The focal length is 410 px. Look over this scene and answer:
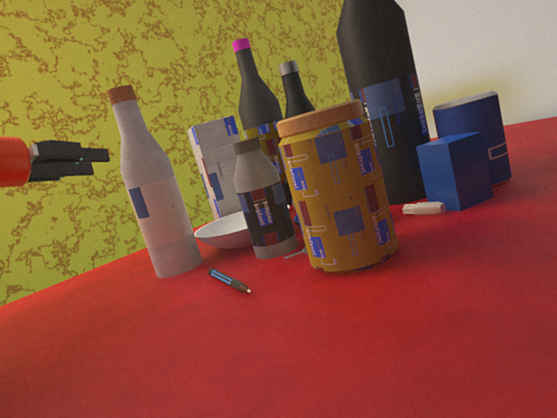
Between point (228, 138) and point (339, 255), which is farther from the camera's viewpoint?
point (228, 138)

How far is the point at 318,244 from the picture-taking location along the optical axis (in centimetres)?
35.2

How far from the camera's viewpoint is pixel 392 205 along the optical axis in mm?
535

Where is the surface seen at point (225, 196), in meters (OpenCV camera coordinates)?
(-0.083, -0.019, 0.637)

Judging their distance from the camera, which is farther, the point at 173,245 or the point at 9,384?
the point at 173,245

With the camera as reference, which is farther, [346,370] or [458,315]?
[458,315]

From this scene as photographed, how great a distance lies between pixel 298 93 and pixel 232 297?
1.258 feet

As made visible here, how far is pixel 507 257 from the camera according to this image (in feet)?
0.984

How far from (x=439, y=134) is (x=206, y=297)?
13.43 inches

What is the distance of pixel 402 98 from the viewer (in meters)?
0.501

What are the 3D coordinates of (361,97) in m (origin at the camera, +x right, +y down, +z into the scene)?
(0.105, -0.141, 0.519)

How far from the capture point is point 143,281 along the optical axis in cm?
51.3

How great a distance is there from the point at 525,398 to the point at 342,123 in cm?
22.1

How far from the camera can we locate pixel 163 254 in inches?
19.35

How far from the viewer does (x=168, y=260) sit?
0.493 meters

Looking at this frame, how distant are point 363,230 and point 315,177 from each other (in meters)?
0.060

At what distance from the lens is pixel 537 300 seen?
23.6 cm
